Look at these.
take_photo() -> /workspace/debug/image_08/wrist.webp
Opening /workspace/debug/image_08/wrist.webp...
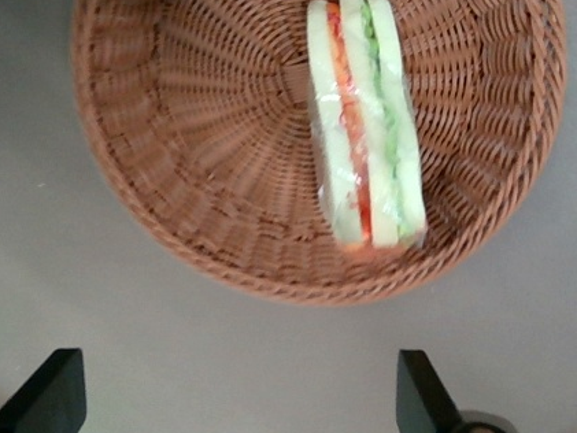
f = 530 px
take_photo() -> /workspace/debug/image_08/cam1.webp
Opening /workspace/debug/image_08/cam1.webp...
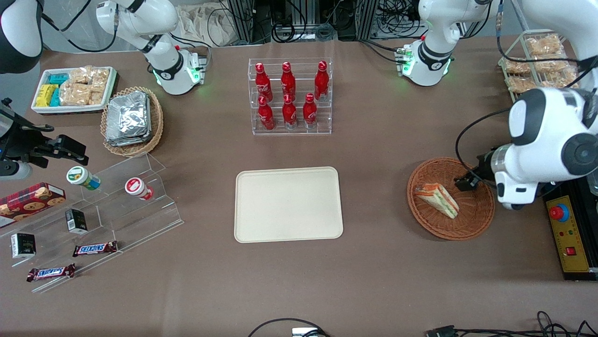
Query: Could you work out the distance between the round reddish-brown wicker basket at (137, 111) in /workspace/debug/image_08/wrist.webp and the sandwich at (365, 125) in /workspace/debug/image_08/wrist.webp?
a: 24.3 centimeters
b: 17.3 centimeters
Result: b
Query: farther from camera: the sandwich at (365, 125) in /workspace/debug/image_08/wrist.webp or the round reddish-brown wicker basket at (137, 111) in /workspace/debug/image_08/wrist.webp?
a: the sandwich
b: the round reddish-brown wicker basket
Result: b
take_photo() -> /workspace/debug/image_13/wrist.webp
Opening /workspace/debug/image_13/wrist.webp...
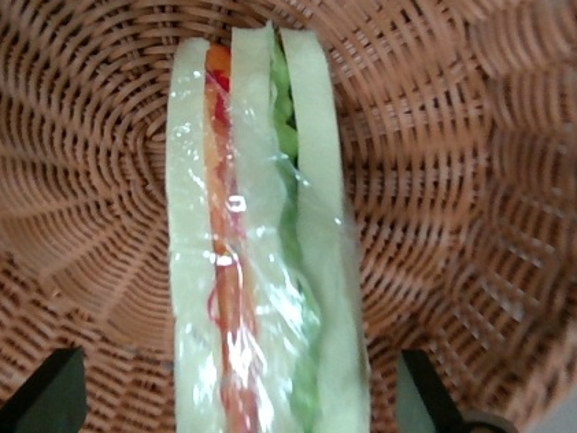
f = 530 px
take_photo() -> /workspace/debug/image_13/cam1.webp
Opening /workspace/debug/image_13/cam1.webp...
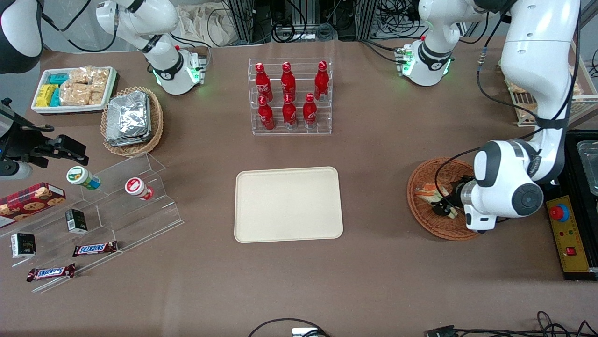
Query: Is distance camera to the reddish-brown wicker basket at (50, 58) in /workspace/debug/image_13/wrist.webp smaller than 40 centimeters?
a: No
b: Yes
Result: b
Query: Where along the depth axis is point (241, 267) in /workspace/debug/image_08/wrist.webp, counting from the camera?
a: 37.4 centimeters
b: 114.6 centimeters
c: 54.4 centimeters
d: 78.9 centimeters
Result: a
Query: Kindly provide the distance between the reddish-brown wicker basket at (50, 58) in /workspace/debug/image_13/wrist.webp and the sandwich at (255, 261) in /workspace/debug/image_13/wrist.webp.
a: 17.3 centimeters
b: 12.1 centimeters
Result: b
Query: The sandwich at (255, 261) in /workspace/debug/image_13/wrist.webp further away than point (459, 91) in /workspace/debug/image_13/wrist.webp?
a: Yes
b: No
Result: b
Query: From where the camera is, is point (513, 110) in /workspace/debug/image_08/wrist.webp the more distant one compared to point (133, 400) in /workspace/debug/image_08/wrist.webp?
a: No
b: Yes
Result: a
